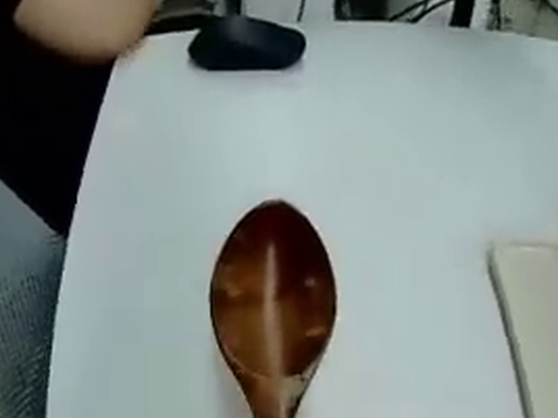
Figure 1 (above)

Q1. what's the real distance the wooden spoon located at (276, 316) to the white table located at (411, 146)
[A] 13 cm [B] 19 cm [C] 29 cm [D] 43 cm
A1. B

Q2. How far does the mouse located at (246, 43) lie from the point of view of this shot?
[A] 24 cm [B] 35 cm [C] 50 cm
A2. B

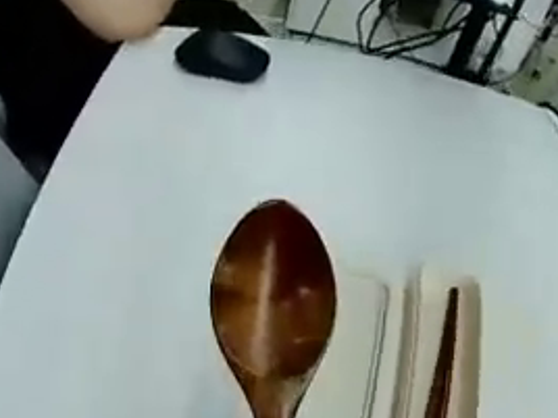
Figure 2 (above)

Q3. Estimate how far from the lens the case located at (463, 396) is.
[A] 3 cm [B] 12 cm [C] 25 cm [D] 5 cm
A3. C

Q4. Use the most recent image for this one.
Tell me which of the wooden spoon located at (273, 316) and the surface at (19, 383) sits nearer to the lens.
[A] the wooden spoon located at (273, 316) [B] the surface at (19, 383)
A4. A

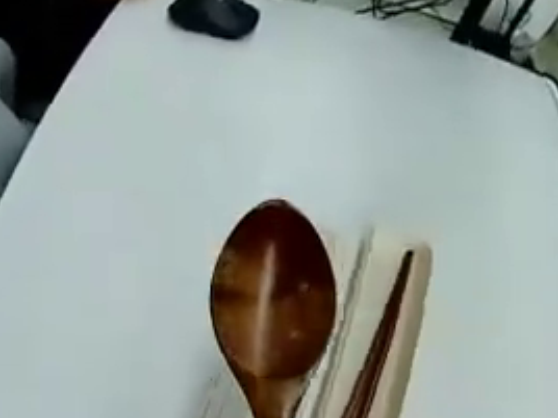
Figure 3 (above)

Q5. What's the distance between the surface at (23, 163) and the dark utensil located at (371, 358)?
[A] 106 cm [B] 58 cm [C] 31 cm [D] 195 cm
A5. C

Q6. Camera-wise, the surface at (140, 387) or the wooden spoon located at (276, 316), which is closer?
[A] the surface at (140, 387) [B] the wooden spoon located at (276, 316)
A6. B

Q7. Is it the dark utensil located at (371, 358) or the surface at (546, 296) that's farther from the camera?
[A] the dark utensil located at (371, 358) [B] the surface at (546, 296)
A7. B

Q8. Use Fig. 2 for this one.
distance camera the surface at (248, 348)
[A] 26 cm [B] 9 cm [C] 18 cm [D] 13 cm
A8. D

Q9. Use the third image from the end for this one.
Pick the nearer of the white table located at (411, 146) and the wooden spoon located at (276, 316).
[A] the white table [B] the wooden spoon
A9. B

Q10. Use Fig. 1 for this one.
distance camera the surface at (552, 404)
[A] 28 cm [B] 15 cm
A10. B

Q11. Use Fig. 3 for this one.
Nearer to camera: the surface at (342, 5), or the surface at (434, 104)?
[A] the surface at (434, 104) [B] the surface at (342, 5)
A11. A

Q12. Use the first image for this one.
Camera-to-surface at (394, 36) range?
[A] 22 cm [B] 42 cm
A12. B

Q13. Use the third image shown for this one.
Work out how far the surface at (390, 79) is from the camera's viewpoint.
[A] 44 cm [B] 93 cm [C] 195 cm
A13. A

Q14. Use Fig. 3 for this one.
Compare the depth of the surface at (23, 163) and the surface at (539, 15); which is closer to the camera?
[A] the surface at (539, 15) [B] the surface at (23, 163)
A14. B

